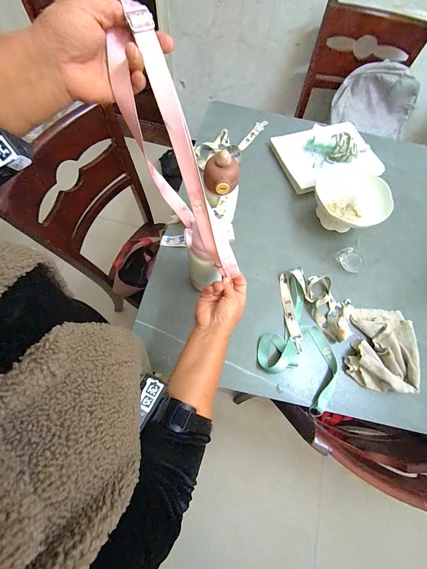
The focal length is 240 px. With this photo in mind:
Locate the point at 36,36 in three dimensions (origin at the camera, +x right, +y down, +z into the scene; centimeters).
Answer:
(-17.3, -24.2, 23.8)

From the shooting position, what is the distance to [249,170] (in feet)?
2.393

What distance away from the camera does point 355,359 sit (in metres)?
0.519

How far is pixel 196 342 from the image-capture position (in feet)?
1.275

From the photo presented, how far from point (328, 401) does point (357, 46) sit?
4.485 feet

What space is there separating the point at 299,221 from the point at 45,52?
60.7 cm

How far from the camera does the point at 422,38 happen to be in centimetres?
91.2

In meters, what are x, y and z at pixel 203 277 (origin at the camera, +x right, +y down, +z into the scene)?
(-0.019, -0.014, 0.489)

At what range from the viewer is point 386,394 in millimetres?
514

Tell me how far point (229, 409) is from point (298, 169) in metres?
1.101

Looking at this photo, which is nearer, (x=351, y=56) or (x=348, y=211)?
(x=348, y=211)

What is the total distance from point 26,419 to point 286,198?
72.8cm

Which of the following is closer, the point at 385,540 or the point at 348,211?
the point at 348,211

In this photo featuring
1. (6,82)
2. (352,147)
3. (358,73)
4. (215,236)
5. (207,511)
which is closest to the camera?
(6,82)

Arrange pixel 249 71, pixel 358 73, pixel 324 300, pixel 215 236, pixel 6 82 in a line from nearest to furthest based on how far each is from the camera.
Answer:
pixel 6 82
pixel 215 236
pixel 324 300
pixel 358 73
pixel 249 71

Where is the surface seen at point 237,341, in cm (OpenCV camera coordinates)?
(5.6, 13.0, 54.8)

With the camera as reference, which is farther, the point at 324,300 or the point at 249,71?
the point at 249,71

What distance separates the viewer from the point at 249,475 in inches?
44.23

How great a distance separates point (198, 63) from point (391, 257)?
1372 mm

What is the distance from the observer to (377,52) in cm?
98.1

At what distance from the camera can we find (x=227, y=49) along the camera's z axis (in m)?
1.197

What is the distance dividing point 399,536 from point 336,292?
1.261 meters

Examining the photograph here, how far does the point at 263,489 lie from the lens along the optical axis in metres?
1.110
